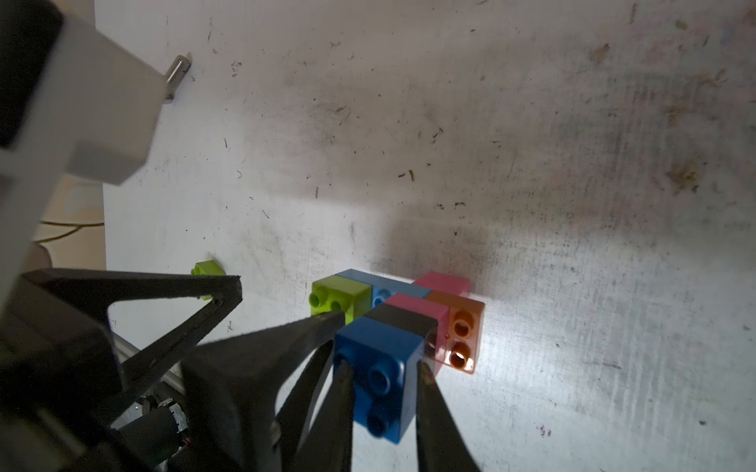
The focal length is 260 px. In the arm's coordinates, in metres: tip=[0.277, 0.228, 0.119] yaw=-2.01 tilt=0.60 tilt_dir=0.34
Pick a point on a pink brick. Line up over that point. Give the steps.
Pink brick: pixel (418, 305)
Going straight down, the gripper lands at: (385, 381)
Offset right in the picture ≈ -0.003 m
Offset up in the picture ≈ 0.013 m
Picture right, in the arm's axes = (cos(yaw), sin(yaw)) = (cos(-2.01), sin(-2.01)) = (-0.425, -0.905)
Picture up, in the arm's axes = (-sin(yaw), cos(yaw)) = (0.905, -0.425)
Move = offset right × picture right + offset up × picture up = -0.003 × (-0.425, -0.905) + 0.013 × (0.905, -0.425) = (0.013, -0.003) m
Goal = tip + move = (0.277, 0.228) + (0.013, -0.003) = (0.290, 0.225) m
Length of the move = √(0.013² + (-0.003)²) = 0.013 m
Lined up already (within 0.02 m)? 0.013 < 0.02, so yes
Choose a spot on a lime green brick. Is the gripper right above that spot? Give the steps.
Lime green brick: pixel (340, 294)
Going straight down, the gripper lands at: (385, 381)
Offset right in the picture ≈ -0.054 m
Offset up in the picture ≈ 0.011 m
Picture right, in the arm's axes = (cos(yaw), sin(yaw)) = (cos(-2.01), sin(-2.01)) = (-0.425, -0.905)
Picture up, in the arm's axes = (-sin(yaw), cos(yaw)) = (0.905, -0.425)
Move = offset right × picture right + offset up × picture up = -0.054 × (-0.425, -0.905) + 0.011 × (0.905, -0.425) = (0.033, 0.044) m
Goal = tip + move = (0.277, 0.228) + (0.033, 0.044) = (0.310, 0.272) m
Length of the move = √(0.033² + 0.044²) = 0.055 m
Lined up (within 0.02 m)? 0.055 ≥ 0.02, so no
